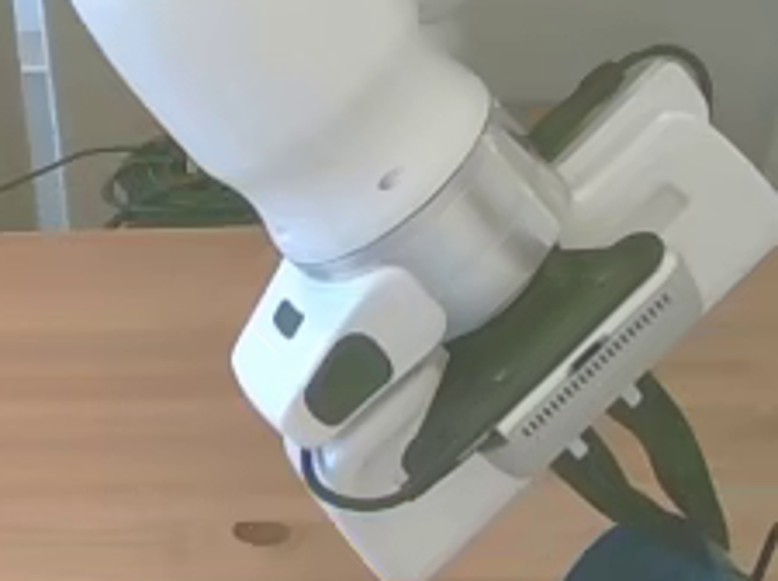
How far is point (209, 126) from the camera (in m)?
0.416
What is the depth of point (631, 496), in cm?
52.2
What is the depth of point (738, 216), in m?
0.484
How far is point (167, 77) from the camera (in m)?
0.409
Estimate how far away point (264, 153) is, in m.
0.416
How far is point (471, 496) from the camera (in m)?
0.495
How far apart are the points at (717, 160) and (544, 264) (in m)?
0.074
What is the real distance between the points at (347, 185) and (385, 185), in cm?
1.2
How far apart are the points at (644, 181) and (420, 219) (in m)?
0.097
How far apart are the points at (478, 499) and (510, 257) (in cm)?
10.3
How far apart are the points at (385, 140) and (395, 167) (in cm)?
0.9
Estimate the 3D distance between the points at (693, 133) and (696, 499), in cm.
14.9
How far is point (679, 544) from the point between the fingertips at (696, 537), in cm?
2.0
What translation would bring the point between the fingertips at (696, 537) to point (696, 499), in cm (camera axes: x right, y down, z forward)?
-0.8, -1.8, -2.1
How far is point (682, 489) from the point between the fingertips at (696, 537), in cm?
3.6
